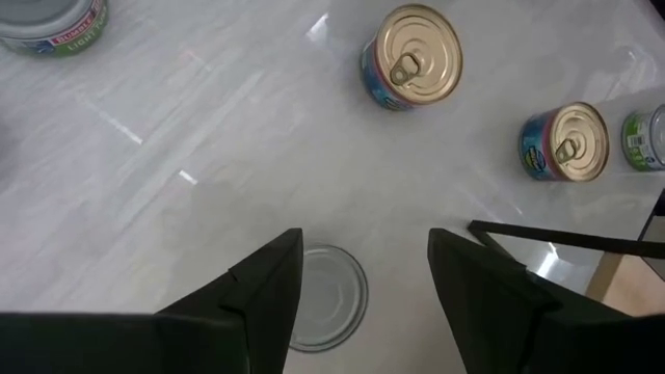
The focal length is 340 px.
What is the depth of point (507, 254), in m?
0.370
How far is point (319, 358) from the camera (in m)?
0.299
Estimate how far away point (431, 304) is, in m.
0.339
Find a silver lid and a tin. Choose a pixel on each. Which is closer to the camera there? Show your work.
Silver lid: at (334, 296), depth ≈ 27.0 cm
Tin: at (564, 139), depth ≈ 34.8 cm
Compare the depths: 27.0 < 34.8
Closer: silver lid
